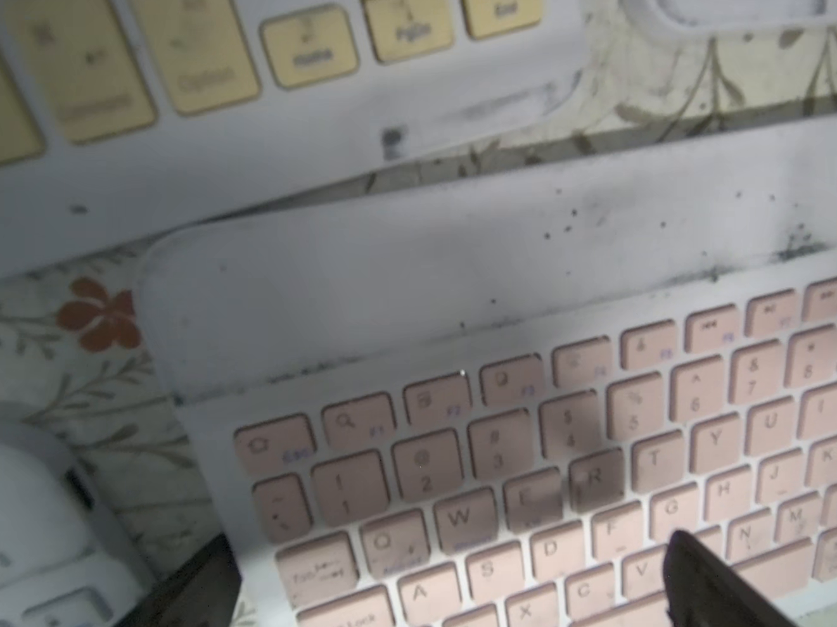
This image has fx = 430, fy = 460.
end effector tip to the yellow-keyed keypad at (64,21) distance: 11.1 cm
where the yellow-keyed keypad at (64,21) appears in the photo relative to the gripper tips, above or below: above
